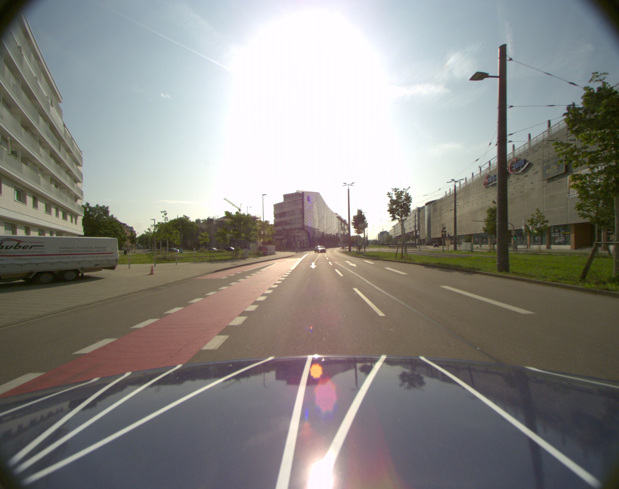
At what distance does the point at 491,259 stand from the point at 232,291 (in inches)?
843

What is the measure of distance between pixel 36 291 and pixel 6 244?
2076 mm

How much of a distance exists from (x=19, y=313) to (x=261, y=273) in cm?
927

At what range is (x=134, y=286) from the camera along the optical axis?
978 centimetres

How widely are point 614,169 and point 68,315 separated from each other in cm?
1591

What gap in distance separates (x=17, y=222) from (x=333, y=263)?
2719cm

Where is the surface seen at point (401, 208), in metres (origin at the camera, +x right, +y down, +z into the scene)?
(7.32, -3.07, 17.57)

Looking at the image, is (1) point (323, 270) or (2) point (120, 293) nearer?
(2) point (120, 293)

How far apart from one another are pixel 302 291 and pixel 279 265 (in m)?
10.6

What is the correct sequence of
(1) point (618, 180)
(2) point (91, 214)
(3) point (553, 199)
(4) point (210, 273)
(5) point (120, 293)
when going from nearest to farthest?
(1) point (618, 180)
(5) point (120, 293)
(4) point (210, 273)
(3) point (553, 199)
(2) point (91, 214)

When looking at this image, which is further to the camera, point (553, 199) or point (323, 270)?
point (553, 199)

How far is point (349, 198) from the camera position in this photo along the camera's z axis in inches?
1522

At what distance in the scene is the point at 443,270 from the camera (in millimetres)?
11672

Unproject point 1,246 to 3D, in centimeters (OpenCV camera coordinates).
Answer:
(-1162, -1, 818)

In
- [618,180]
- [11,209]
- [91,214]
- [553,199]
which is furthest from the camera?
[91,214]

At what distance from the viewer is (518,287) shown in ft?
23.9

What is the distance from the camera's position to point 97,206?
49.1 metres

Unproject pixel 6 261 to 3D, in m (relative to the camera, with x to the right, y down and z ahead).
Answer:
(-11.65, 0.55, 8.33)

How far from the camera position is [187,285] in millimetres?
10285

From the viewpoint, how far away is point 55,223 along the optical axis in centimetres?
2548

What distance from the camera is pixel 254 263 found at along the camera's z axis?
20688 mm

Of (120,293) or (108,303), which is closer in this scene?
(108,303)

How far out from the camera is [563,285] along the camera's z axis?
6664mm
